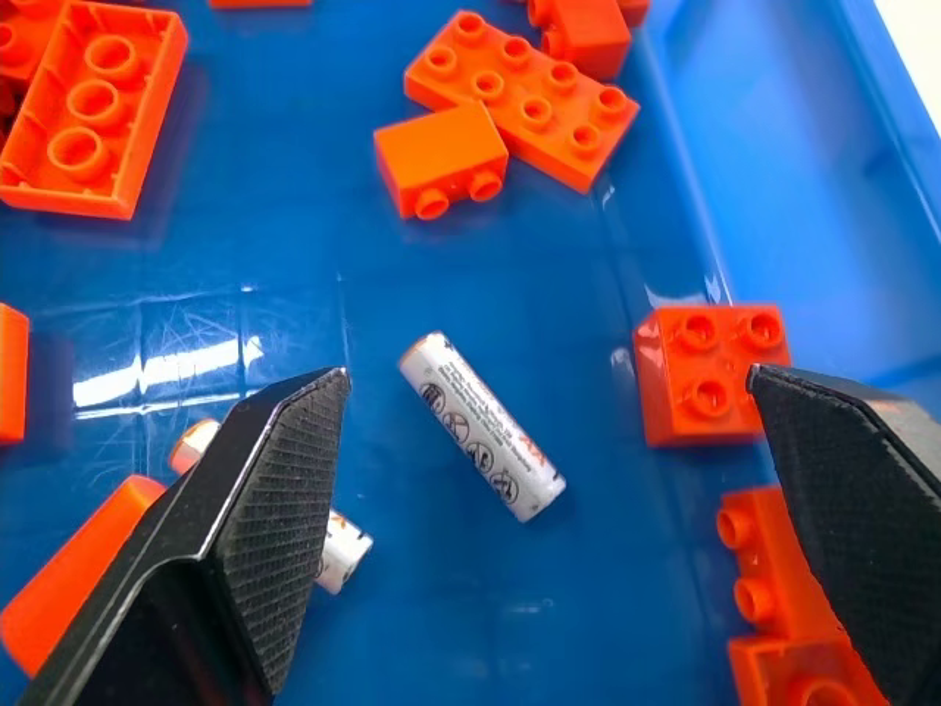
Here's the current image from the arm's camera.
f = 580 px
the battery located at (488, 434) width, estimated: 0.012m
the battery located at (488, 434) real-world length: 0.044m
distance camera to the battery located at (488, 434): 0.123m
